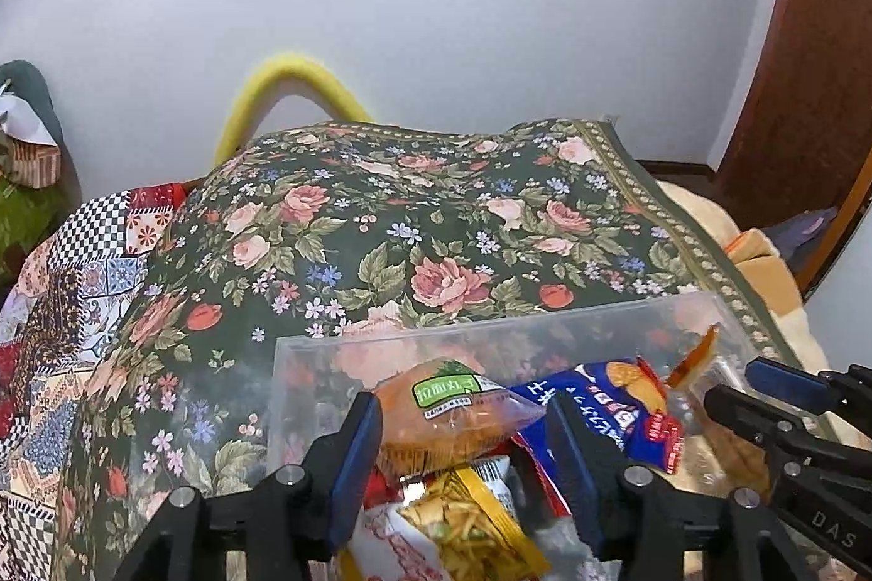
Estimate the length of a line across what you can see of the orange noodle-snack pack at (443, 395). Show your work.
Actual size ≈ 4.7 cm
Edge pixels: (430, 360), (468, 459)
Apparent size = √((468 - 430)² + (459 - 360)²) = 106 px
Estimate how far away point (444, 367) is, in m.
0.169
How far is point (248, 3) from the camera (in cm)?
72.9
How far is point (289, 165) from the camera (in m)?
0.378
